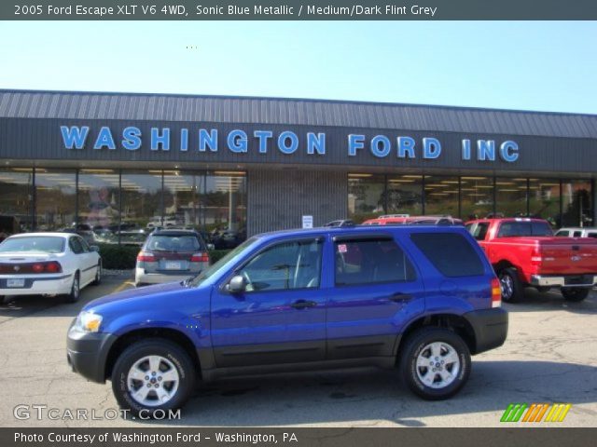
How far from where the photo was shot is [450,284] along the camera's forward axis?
211 inches

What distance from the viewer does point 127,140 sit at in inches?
623

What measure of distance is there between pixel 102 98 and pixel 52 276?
981cm

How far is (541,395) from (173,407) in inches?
144

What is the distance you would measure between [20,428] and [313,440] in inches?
99.7

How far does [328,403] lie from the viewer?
514 cm

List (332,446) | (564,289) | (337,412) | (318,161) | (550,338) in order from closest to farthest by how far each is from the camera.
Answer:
1. (332,446)
2. (337,412)
3. (550,338)
4. (564,289)
5. (318,161)

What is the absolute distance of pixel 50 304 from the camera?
11008mm

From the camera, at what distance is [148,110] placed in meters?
18.1

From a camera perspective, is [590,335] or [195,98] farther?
[195,98]

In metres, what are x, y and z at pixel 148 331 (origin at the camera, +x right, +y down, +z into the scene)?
(-1.40, 1.01, 4.90)

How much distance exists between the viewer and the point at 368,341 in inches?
200

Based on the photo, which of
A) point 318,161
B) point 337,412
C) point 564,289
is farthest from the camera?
point 318,161

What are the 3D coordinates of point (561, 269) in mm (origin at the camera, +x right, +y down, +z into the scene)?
(5226, 919, 10406)

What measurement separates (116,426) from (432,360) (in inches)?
119

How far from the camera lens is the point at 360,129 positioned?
16672 mm

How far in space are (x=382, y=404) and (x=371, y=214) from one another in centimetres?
1522

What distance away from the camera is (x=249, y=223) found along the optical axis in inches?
752

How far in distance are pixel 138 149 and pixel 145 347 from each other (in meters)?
12.1

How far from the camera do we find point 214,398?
17.5 feet

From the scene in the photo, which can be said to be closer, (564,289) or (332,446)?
(332,446)

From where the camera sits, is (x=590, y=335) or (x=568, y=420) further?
(x=590, y=335)

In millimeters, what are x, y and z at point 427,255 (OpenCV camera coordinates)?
(1349, 336, 5461)
